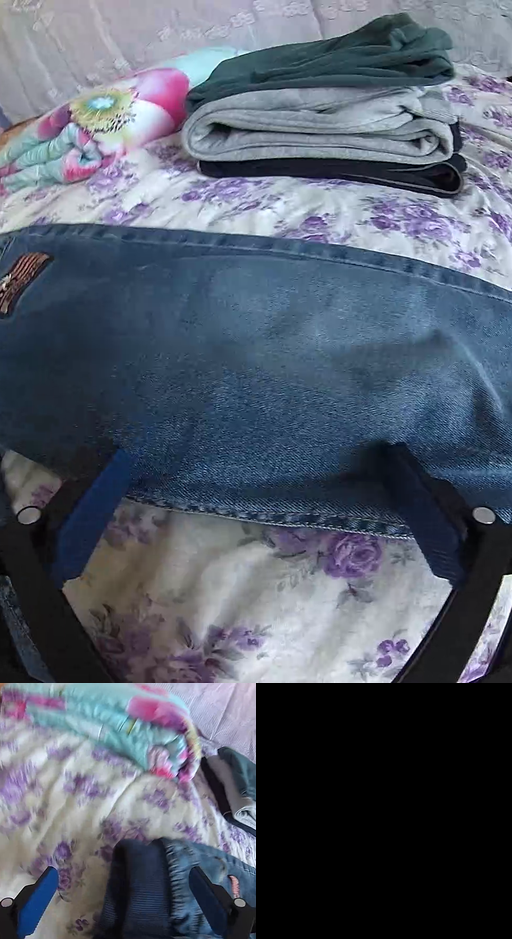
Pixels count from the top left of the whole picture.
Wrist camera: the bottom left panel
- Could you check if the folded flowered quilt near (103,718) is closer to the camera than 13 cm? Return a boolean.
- false
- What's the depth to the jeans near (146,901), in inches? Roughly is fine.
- Roughly 4 in from the viewpoint.
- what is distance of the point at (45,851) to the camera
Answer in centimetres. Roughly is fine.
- 12 cm or so.
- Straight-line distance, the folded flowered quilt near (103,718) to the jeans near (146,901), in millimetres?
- Roughly 255 mm.
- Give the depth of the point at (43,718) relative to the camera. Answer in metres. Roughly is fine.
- 0.23 m, roughly.
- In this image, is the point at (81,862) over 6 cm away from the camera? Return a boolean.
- true
